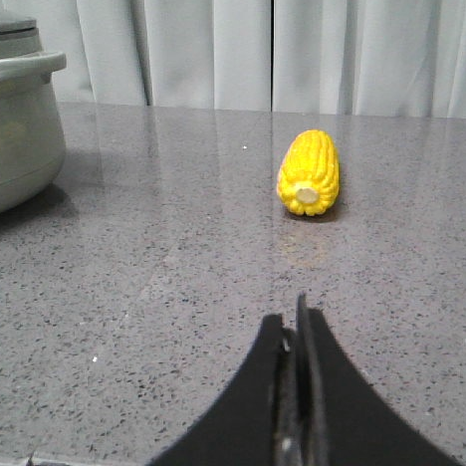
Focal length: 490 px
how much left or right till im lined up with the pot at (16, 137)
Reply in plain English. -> Measured sideways from the fingers, the position of the pot at (16, 137) is 20.2 centimeters to the left.
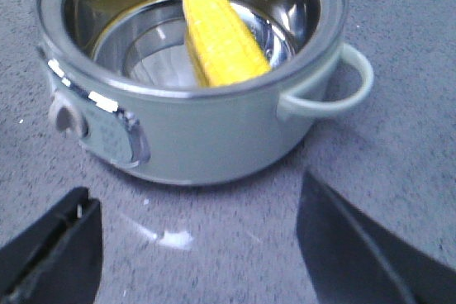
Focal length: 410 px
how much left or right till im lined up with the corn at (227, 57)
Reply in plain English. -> Measured sideways from the fingers, the position of the corn at (227, 57) is 2.6 centimeters to the right.
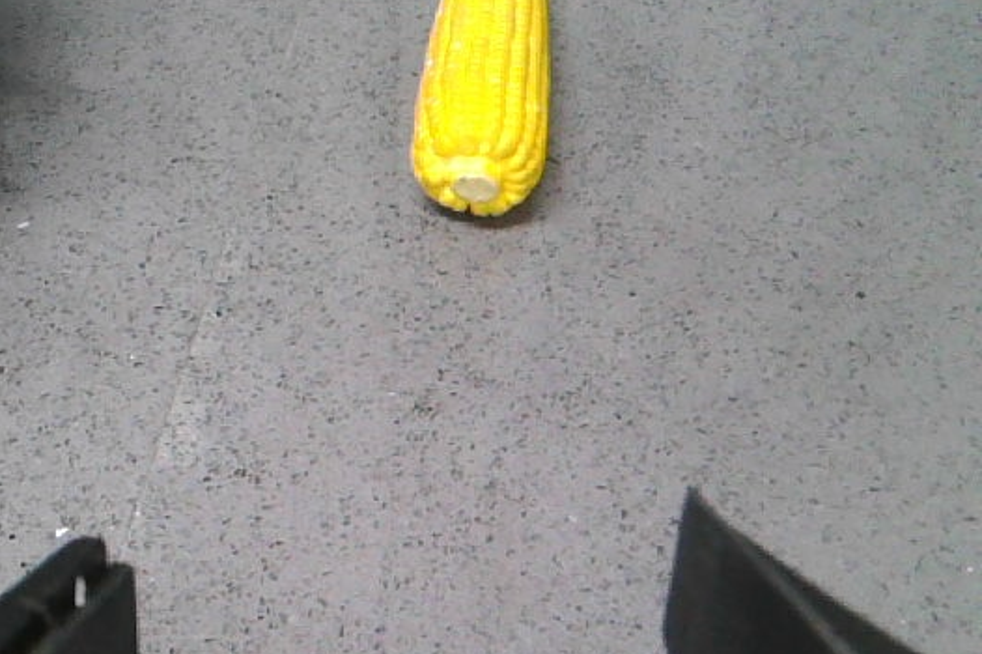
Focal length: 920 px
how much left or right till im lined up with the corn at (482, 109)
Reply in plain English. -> Measured sideways from the fingers, the position of the corn at (482, 109) is 3.4 centimeters to the right.
